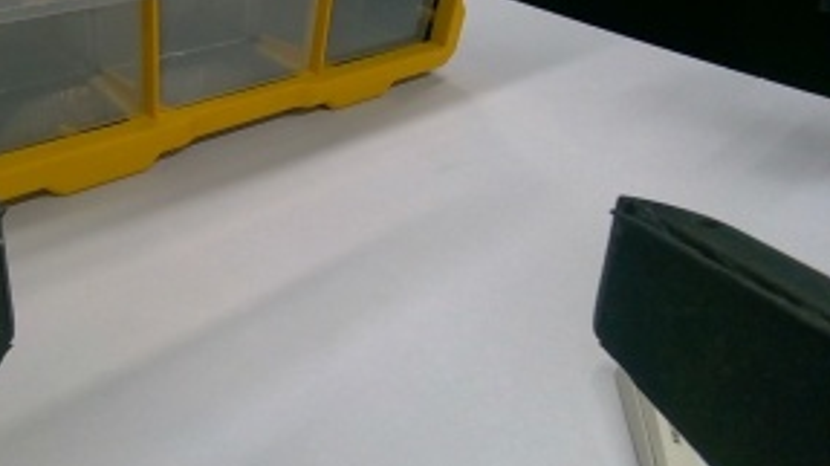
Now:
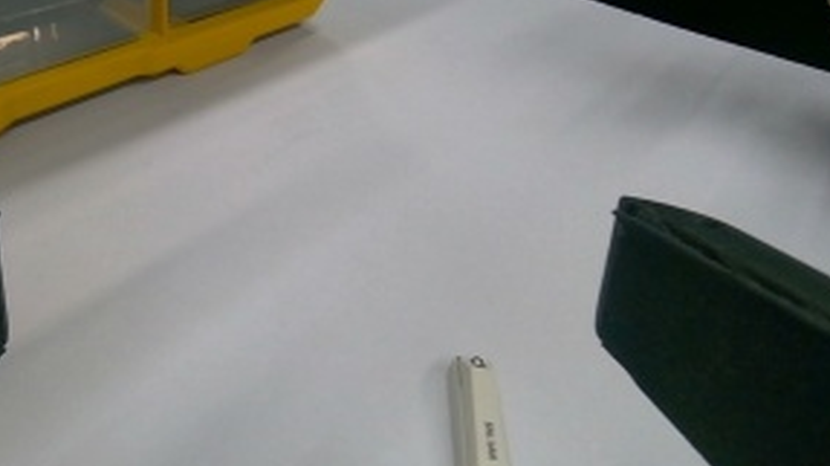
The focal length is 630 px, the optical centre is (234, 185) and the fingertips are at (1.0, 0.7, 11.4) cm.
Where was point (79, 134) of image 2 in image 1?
[246, 154]
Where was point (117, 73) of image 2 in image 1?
[279, 104]
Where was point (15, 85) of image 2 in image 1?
[198, 107]
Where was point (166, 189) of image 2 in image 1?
[330, 204]
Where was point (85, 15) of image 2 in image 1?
[245, 54]
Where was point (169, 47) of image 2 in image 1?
[322, 84]
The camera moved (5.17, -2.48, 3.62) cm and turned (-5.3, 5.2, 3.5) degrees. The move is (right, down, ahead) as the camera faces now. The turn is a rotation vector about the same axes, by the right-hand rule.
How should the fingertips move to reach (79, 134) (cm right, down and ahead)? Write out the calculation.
Same point in image 1: (246, 154)
Lens distortion: small
With the camera's turn undone = (246, 154) rotated by (5.3, -5.2, -3.5) degrees = (185, 96)
Parallax in x = 185 - 79 = 106 px
Pixels from centre = 185 - 234 = -49 px
Depth = (focal length × move right - pixels from centre × move ahead) / parallax = (630 × 5.17 - (-49) × 3.62) / 106 = (3257.1 - (-177.38)) / 106 = 3434.48 / 106 = 32.4 cm
Right of the camera = (x - centre x) × depth / focal length = (79 - 234) × 32.4 / 630 = -8.0 cm
Down from the camera = (y - centre y) × depth / focal length = (134 - 185) × 32.4 / 630 = -2.6 cm
Offset = (right, down, depth) - fingertips = (-8.0, -2.6, 32.4) - (1.0, 0.7, 11.4) = (-9.0, -3.3, 21.0) cm
Is that point where the fingertips would close? no
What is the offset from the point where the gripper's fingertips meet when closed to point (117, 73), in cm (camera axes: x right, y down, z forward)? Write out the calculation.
Same point in image 1: (279, 104)
Lens distortion: small
With the camera's turn undone = (279, 104) rotated by (5.3, -5.2, -3.5) degrees = (215, 43)
Parallax in x = 215 - 117 = 98 px
Pixels from centre = 215 - 234 = -19 px
Depth = (focal length × move right - pixels from centre × move ahead) / parallax = (630 × 5.17 - (-19) × 3.62) / 98 = (3257.1 - (-68.78)) / 98 = 3325.88 / 98 = 33.9 cm
Right of the camera = (x - centre x) × depth / focal length = (117 - 234) × 33.9 / 630 = -6.3 cm
Down from the camera = (y - centre y) × depth / focal length = (73 - 185) × 33.9 / 630 = -6.0 cm
Offset = (right, down, depth) - fingertips = (-6.3, -6.0, 33.9) - (1.0, 0.7, 11.4) = (-7.3, -6.7, 22.5) cm
Is that point where the fingertips would close? no
